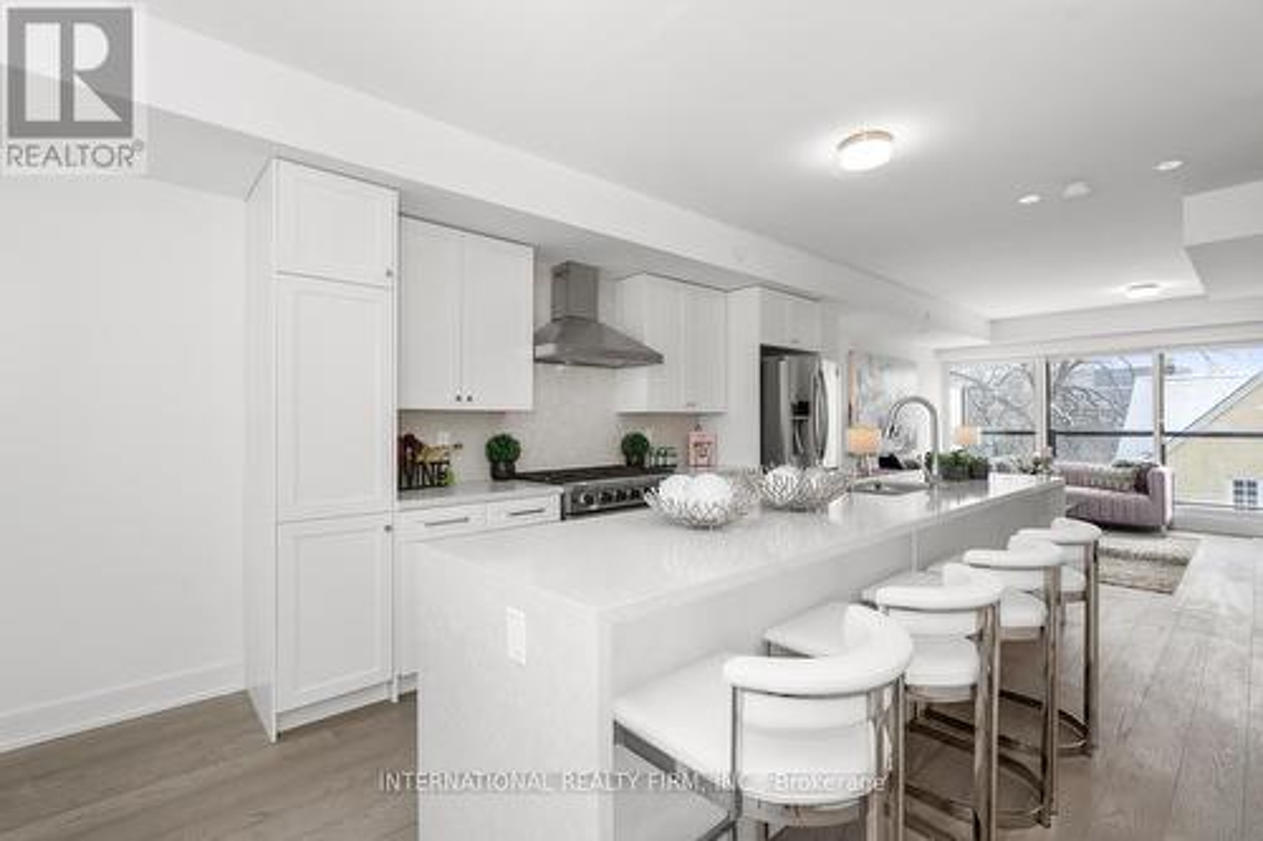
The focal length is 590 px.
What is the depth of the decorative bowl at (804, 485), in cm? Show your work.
Edges: (759, 485), (848, 489)
Physical span ~ 31.8 cm
Apparent span = sqrt((848 - 759)**2 + (489 - 485)**2) = 89 px
Distance = focal length * physical span / apparent span = 590 * 31.8 / 89 = 210.8 cm
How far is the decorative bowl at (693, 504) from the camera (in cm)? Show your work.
Edges: (646, 500), (754, 500)
Physical span ~ 31.9 cm
Apparent span = 754 - 646 = 108 px
Distance = focal length * physical span / apparent span = 590 * 31.9 / 108 = 174.3 cm
